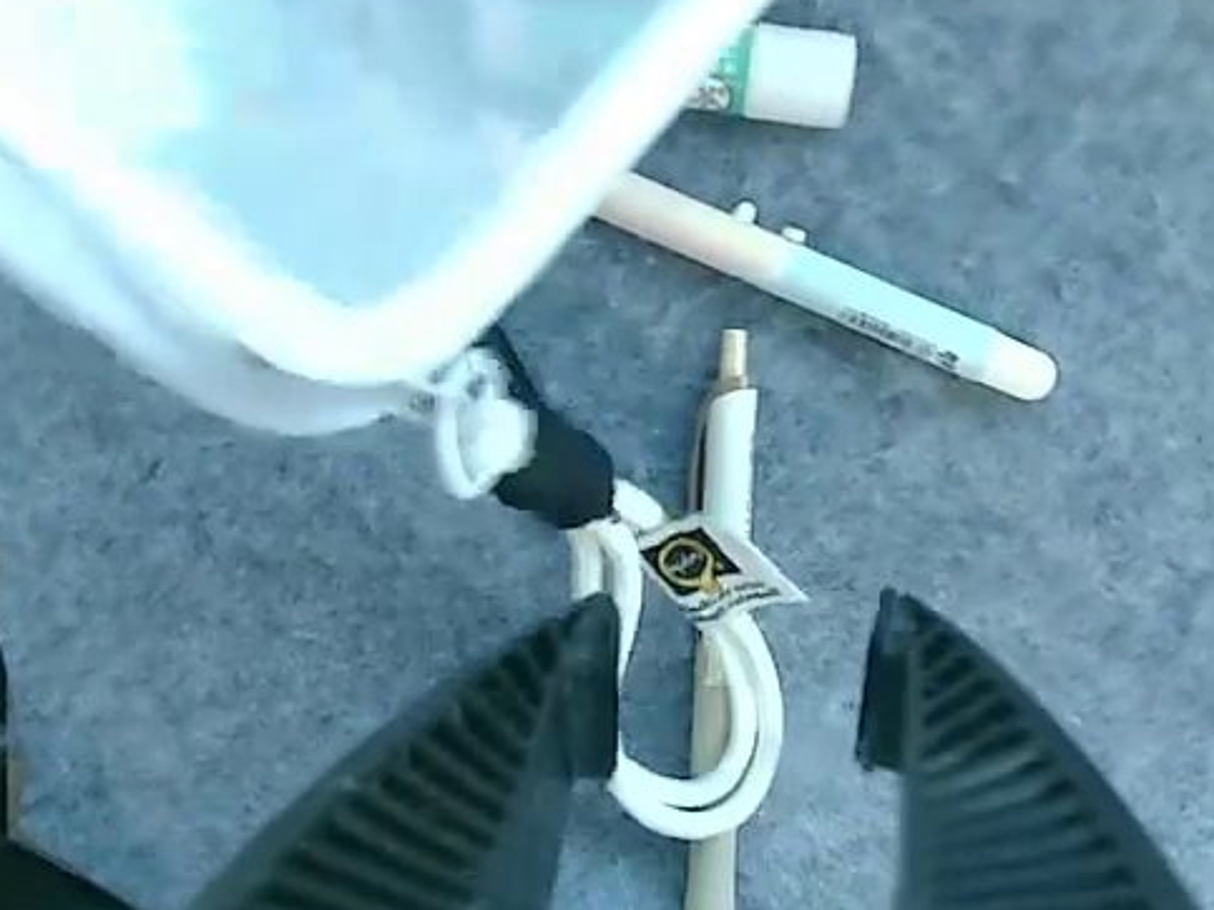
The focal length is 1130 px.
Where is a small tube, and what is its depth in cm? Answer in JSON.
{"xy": [777, 71], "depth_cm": 24.0}
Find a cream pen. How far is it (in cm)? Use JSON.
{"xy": [730, 436], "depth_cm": 24.8}
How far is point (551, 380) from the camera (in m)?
0.256
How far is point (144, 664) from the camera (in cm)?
25.5
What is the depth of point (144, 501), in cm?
25.6
